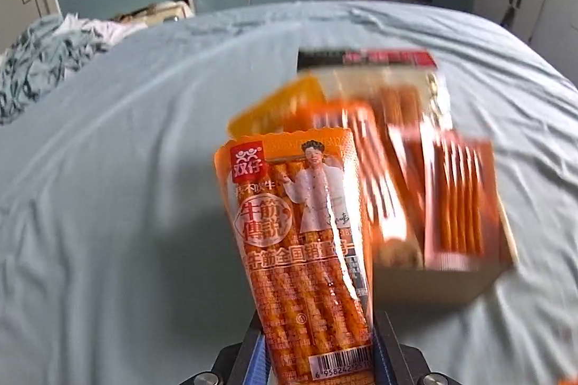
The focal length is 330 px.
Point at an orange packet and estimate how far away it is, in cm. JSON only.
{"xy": [291, 190], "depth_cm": 10.5}
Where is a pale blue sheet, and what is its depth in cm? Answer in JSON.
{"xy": [66, 258], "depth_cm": 26.9}
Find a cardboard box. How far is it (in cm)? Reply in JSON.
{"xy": [394, 285], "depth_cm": 23.2}
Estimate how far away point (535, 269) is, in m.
0.28
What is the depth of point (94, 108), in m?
0.44
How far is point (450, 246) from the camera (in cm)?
20.8
